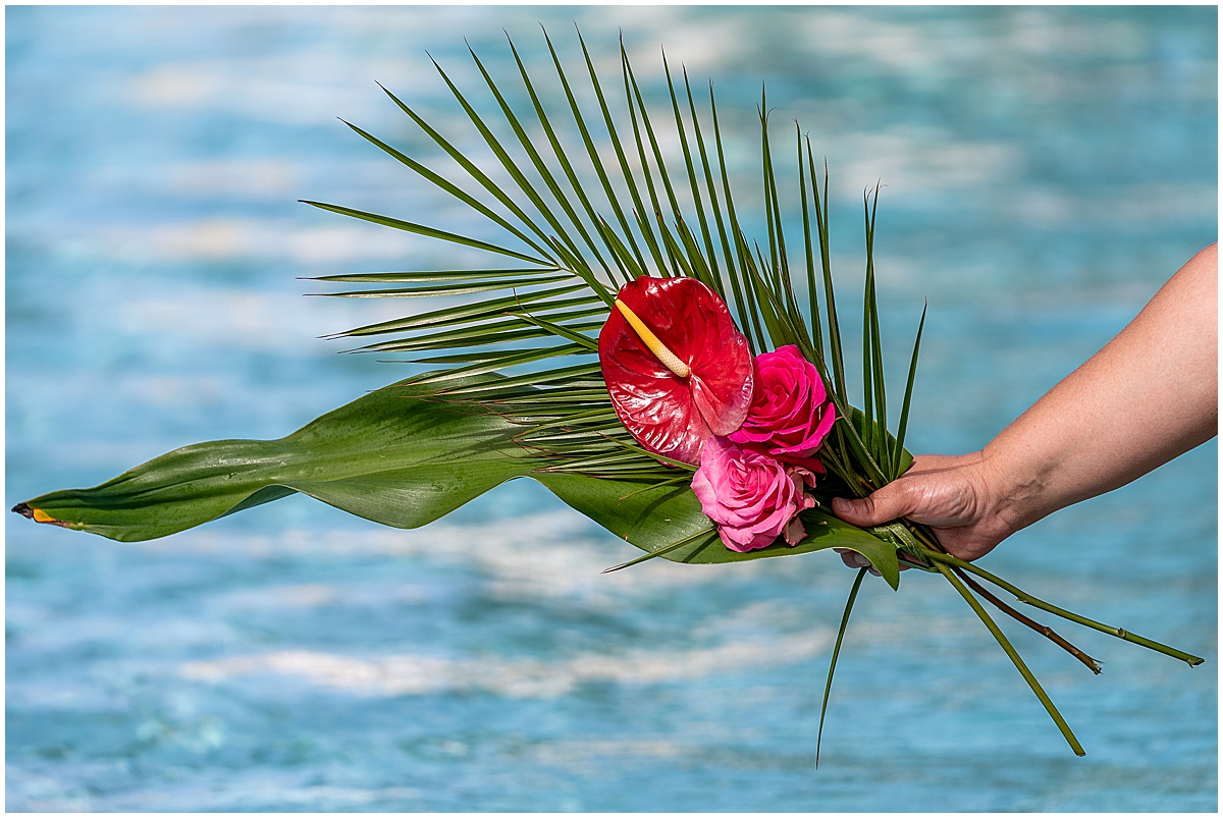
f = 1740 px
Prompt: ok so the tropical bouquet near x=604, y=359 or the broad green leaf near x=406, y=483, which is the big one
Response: tropical bouquet

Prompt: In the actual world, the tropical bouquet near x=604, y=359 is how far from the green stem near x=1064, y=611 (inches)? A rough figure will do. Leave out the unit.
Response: 13

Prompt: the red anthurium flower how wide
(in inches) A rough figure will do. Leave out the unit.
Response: 3

